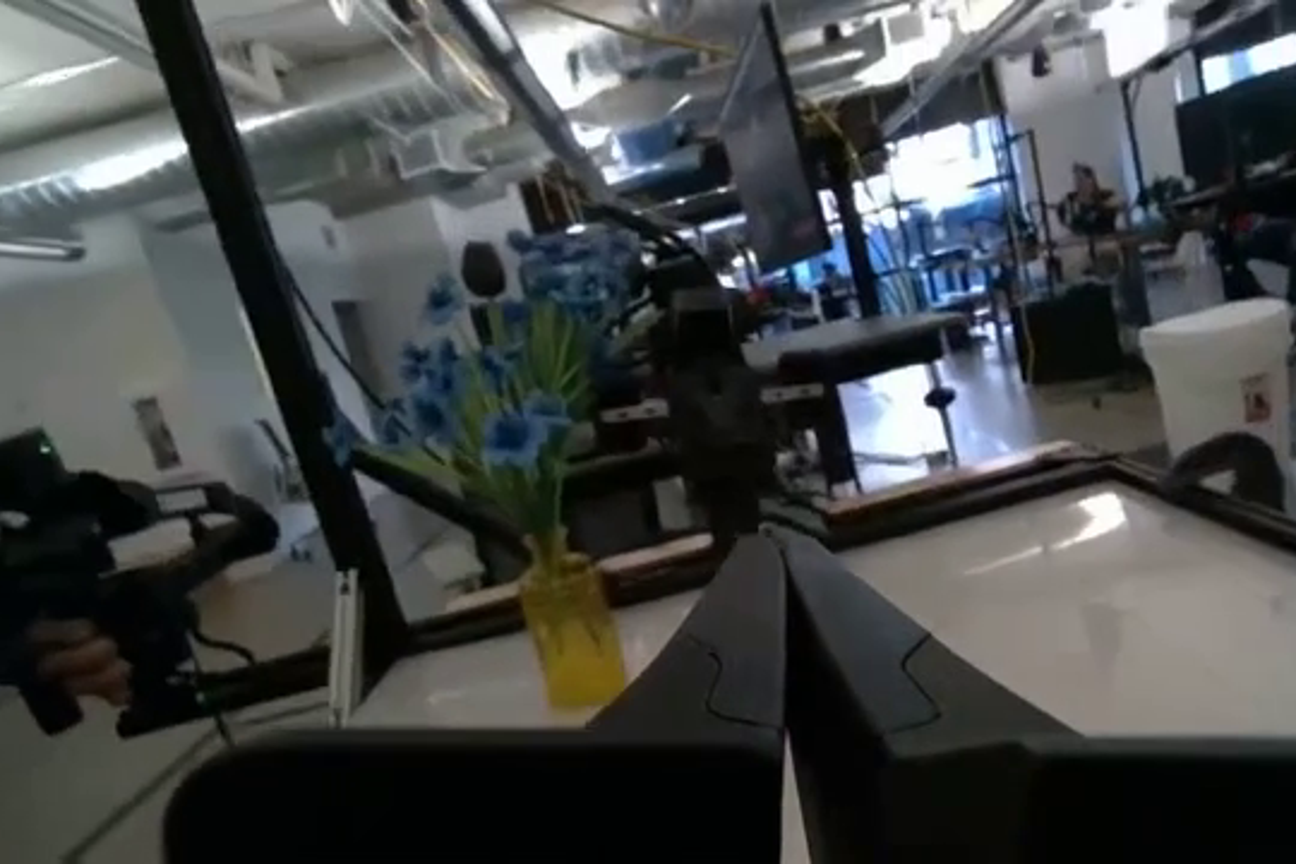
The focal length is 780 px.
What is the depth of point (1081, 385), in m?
4.747
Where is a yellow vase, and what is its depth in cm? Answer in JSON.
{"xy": [570, 630], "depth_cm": 57.0}
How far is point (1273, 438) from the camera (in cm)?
268.8
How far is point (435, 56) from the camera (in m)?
4.618
